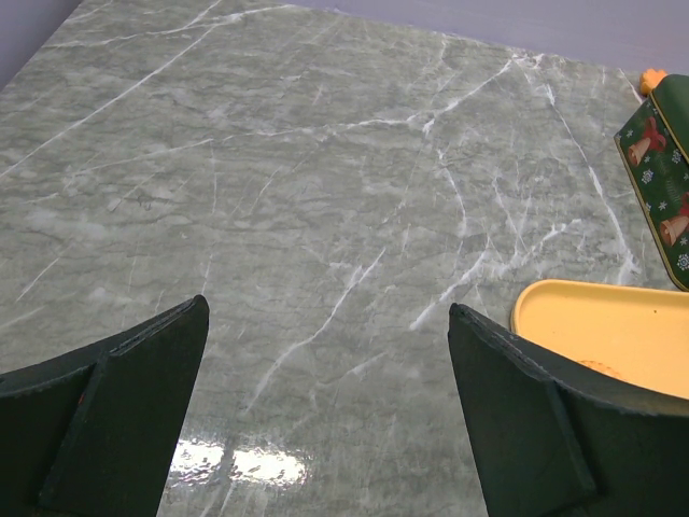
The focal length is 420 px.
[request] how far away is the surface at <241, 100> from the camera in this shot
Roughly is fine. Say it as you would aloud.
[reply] thirty-three centimetres
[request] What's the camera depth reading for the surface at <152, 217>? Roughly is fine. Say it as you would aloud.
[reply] twenty-six centimetres
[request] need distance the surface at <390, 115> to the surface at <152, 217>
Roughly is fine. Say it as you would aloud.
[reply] twenty centimetres
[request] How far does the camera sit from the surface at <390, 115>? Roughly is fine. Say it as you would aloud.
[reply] thirty-five centimetres
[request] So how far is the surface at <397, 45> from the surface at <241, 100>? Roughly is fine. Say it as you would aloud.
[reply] seventeen centimetres
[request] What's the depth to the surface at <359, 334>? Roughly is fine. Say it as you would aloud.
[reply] twenty-four centimetres
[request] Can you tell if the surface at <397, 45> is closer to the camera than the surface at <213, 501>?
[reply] no
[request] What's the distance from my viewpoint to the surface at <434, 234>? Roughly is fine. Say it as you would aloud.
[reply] twenty-nine centimetres
